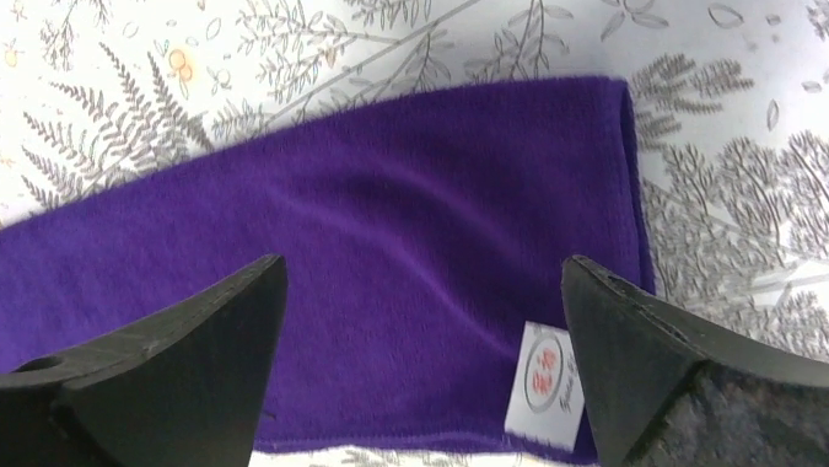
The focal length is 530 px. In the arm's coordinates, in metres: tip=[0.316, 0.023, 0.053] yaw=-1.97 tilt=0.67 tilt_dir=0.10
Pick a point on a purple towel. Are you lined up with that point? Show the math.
Purple towel: at (426, 197)
Where the gripper would land if lowered straight down: (467, 218)
Offset right in the picture ≈ -0.015 m
Offset up in the picture ≈ 0.005 m
Picture right, in the arm's axes = (cos(yaw), sin(yaw)) = (cos(-1.97), sin(-1.97)) = (-0.389, -0.921)
Picture up, in the arm's axes = (-sin(yaw), cos(yaw)) = (0.921, -0.389)
Move = offset right * picture right + offset up * picture up = -0.015 * (-0.389, -0.921) + 0.005 * (0.921, -0.389) = (0.010, 0.012) m
New position = tip + move = (0.316, 0.023) + (0.010, 0.012) = (0.326, 0.035) m
Length of the move = sqrt(0.010^2 + 0.012^2) = 0.016 m
Lined up (within 0.02 m)? 0.016 < 0.02, so yes
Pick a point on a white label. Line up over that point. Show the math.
White label: at (545, 404)
Where the gripper would land if lowered straight down: (467, 218)
Offset right in the picture ≈ 0.035 m
Offset up in the picture ≈ -0.054 m
Picture right, in the arm's axes = (cos(yaw), sin(yaw)) = (cos(-1.97), sin(-1.97)) = (-0.389, -0.921)
Picture up, in the arm's axes = (-sin(yaw), cos(yaw)) = (0.921, -0.389)
Move = offset right * picture right + offset up * picture up = 0.035 * (-0.389, -0.921) + (-0.054) * (0.921, -0.389) = (-0.063, -0.011) m
New position = tip + move = (0.316, 0.023) + (-0.063, -0.011) = (0.253, 0.012) m
Length of the move = sqrt((-0.063)^2 + (-0.011)^2) = 0.064 m
Lined up before moving (within 0.02 m)? 0.064 >= 0.02, so no
